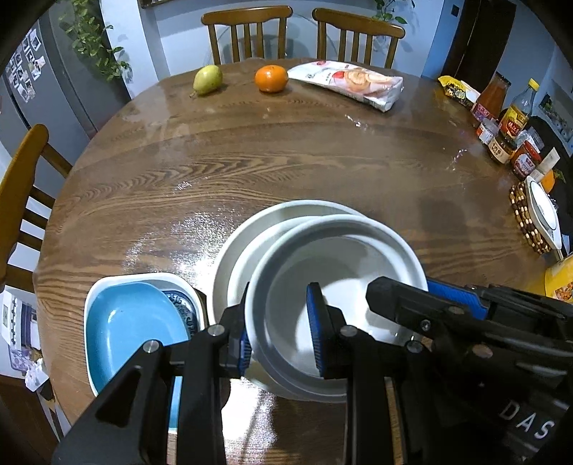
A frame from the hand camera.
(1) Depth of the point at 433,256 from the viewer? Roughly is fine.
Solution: 206 mm
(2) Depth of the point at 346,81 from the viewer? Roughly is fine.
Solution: 308 mm
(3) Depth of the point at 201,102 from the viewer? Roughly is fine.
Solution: 333 mm
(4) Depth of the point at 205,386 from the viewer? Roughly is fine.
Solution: 49 mm
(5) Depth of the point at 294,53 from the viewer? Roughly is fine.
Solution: 993 mm
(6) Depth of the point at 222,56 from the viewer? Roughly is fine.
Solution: 912 mm
